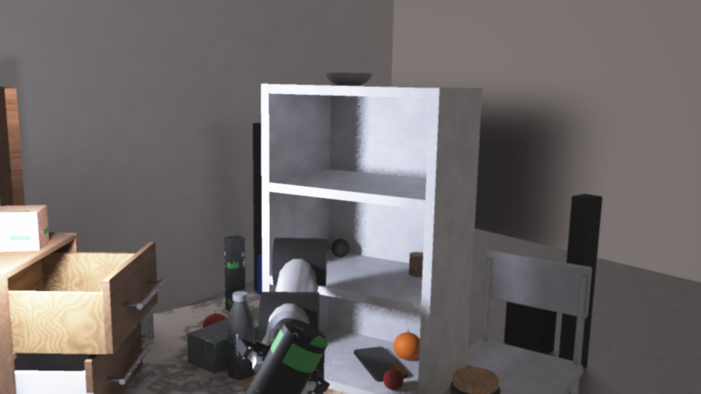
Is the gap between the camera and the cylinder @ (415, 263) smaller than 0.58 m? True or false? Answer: false
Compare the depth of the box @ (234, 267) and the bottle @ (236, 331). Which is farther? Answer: the box
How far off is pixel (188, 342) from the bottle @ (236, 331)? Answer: approx. 0.15 m
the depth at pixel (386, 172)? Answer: approx. 1.43 m
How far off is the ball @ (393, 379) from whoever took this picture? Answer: approx. 1.24 m
